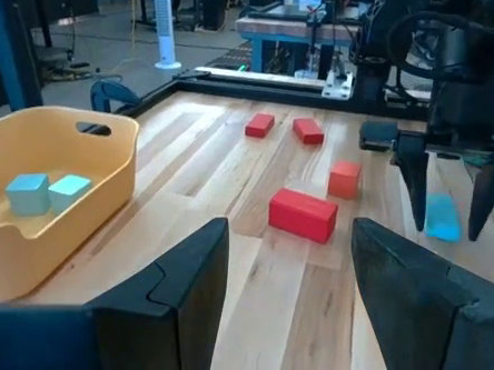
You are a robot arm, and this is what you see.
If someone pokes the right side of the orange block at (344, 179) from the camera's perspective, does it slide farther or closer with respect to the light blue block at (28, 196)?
Closer.
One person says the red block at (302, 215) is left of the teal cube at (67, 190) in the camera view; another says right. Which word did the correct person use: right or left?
Right.
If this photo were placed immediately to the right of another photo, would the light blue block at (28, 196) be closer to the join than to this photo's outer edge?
Yes.
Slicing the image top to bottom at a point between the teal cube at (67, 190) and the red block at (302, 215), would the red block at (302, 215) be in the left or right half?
Right.
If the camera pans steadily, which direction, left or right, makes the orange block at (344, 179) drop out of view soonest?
Left.
